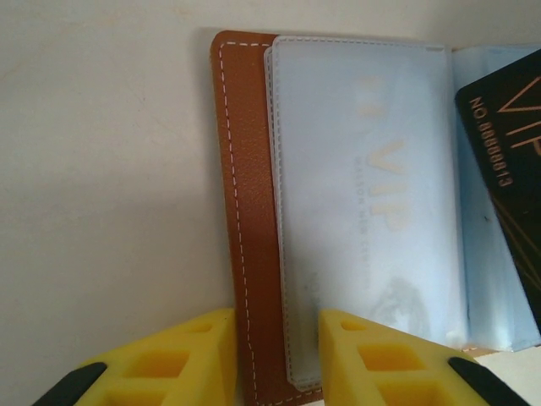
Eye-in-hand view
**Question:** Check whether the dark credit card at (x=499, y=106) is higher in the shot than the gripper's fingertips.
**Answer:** yes

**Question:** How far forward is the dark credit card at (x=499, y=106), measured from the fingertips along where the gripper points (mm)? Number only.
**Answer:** 28

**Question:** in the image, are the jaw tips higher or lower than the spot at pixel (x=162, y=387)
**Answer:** higher

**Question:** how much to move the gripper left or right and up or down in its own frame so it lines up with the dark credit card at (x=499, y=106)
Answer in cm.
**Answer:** right by 6.4 / up by 5.6

